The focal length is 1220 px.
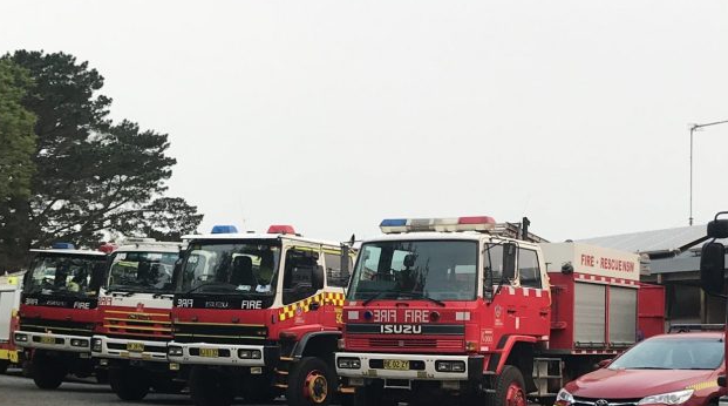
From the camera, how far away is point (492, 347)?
15.3 metres

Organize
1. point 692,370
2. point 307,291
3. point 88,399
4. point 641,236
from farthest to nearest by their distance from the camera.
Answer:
point 641,236 > point 88,399 > point 307,291 > point 692,370

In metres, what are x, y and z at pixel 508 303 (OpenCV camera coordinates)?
(1.86, 1.29, 15.63)

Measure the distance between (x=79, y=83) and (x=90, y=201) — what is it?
18.2ft

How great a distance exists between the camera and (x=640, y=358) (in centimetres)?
1425

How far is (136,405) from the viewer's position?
843 inches

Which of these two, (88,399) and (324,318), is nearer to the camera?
(324,318)

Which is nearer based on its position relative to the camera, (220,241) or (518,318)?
(518,318)

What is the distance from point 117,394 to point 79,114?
116 feet

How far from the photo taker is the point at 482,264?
49.9 ft

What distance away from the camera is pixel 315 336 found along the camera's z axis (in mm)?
18732

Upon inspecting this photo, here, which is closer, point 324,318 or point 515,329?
point 515,329

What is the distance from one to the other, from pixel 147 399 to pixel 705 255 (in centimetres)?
1576

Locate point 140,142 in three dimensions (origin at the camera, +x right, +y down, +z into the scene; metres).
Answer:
(-10.21, -2.75, 57.06)

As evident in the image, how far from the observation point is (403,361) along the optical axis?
50.0 feet

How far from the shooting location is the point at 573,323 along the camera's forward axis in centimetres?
1715

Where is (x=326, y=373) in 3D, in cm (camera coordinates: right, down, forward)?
(-58, 267, 1913)

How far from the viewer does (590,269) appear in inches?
699

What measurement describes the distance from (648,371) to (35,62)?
4728 cm

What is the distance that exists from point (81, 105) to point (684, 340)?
150 feet

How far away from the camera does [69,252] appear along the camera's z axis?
24.7m

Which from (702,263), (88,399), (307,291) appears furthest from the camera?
(88,399)

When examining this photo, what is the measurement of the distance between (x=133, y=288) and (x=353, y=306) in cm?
714
